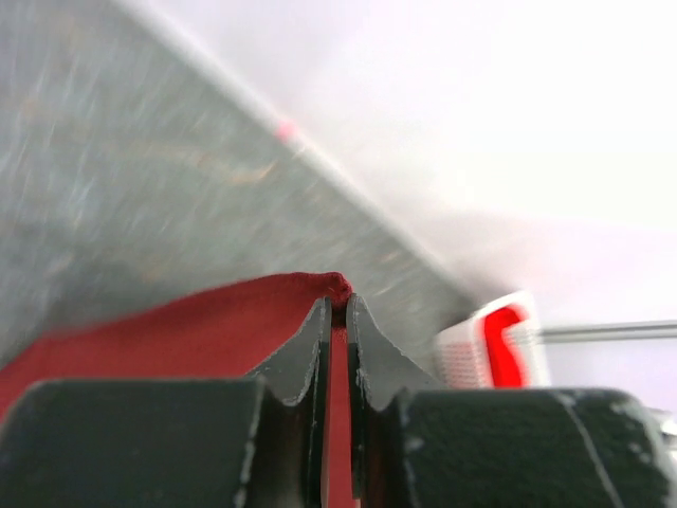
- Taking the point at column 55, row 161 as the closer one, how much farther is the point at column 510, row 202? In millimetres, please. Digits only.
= 258
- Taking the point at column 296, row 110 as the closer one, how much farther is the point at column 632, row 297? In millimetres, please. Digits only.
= 228
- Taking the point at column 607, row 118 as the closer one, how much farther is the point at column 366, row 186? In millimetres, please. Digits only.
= 201
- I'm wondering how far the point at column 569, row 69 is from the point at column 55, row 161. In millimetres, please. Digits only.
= 517
